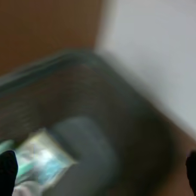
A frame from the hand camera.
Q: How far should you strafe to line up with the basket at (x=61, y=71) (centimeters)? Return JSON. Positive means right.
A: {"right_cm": -8.4}
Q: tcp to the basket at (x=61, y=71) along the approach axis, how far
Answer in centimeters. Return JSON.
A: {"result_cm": 29.6}
